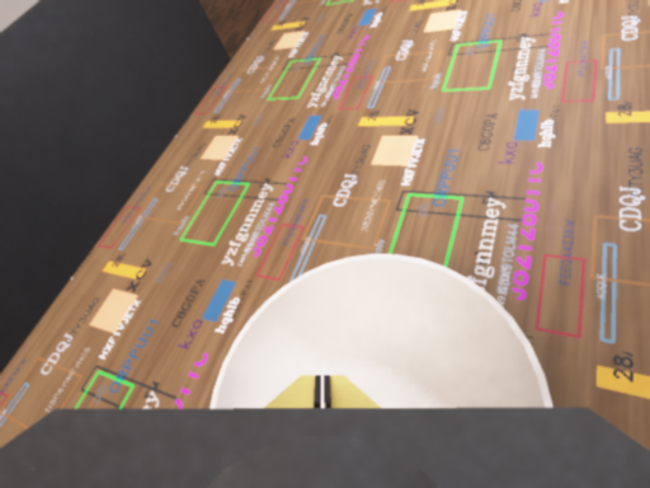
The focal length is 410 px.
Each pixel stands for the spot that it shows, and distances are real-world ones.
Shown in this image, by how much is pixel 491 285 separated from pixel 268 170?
22.5 cm

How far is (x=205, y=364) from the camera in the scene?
11.15 inches

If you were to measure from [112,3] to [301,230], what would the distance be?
1.680 ft

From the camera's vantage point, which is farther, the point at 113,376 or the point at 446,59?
the point at 446,59

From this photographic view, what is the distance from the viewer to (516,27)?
38.7 cm

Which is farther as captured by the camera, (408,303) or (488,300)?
(408,303)

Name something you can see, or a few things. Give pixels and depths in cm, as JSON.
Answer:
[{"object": "bowl", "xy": [385, 339], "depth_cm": 24.7}]

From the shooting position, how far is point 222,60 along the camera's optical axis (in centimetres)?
79.2

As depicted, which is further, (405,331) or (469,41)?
(469,41)

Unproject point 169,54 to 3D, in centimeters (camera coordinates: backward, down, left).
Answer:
(-68.1, -31.8, 26.1)

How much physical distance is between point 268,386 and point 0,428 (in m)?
0.229

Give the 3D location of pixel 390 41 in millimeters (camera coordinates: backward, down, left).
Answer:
(-443, -221, -71)

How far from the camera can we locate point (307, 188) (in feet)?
1.153

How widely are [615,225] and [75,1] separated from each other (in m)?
0.664

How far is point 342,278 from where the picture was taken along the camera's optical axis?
252mm

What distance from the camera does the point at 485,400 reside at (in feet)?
0.671

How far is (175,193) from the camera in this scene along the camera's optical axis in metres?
0.409

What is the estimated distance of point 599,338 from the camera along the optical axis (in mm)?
214
